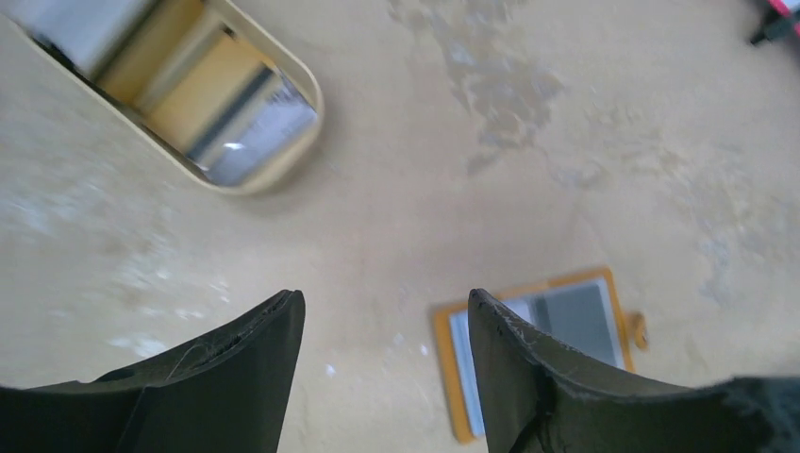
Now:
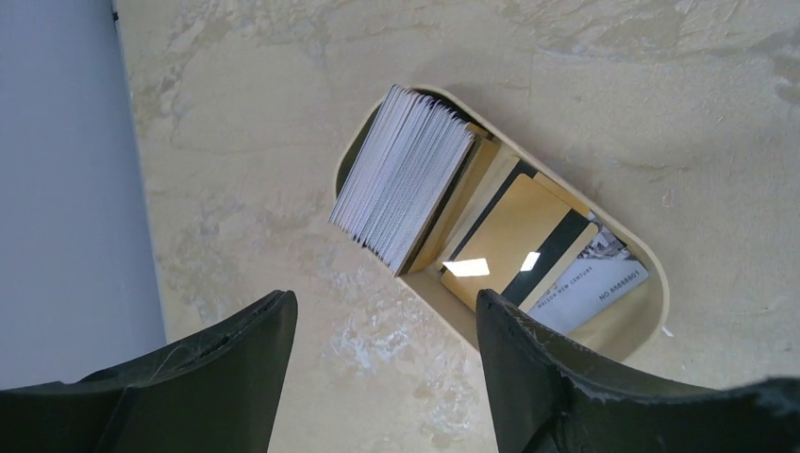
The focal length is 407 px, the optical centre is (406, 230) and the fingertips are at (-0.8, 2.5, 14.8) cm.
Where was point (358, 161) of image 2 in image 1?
out of view
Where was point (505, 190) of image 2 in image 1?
[209, 44]
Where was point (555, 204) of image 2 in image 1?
[249, 57]
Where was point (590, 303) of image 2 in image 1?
[276, 138]
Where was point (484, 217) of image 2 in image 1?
[190, 69]
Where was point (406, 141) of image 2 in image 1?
out of view
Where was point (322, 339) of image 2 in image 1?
out of view
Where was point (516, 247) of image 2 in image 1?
[216, 87]
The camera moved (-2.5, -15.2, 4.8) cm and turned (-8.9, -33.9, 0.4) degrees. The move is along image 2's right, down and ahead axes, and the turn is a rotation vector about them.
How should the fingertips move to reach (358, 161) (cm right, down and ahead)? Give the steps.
Match in image 1: out of view, so can't triangulate
Depth ≈ 22.2 cm
Right of the camera = (x − centre x) × depth ÷ focal length = (358 − 406) × 22.2 ÷ 407 = -2.6 cm
Down from the camera = (y − centre y) × depth ÷ focal length = (161 − 230) × 22.2 ÷ 407 = -3.8 cm
Offset = (right, down, depth) − fingertips = (-2.6, -3.8, 22.2) − (-0.8, 2.5, 14.8) = (-1.8, -6.3, 7.4) cm
If I closed now, would that point be between the fingertips? no
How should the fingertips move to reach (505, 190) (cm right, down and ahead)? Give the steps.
Match in image 1: (209, 44)
Lens distortion: small
With the camera's turn undone = (209, 44) rotated by (8.9, 33.9, -0.4) degrees = (458, -16)
Disparity in y = -16 − 190 = -206 px
Pixels from centre = -16 − 230 = -246 px
Depth = (focal length × move down − pixels from centre × move ahead) ÷ disparity = (407 × (-15.2) − (-246) × 4.8) ÷ (-206) = (-6186.4 − (-1180.8)) ÷ (-206) = -5005.6 ÷ (-206) = 24.3 cm
Right of the camera = (x − centre x) × depth ÷ focal length = (505 − 406) × 24.3 ÷ 407 = 5.9 cm
Down from the camera = (y − centre y) × depth ÷ focal length = (190 − 230) × 24.3 ÷ 407 = -2.4 cm
Offset = (right, down, depth) − fingertips = (5.9, -2.4, 24.3) − (-0.8, 2.5, 14.8) = (6.7, -4.9, 9.5) cm
If I closed now, would that point be between the fingertips? no
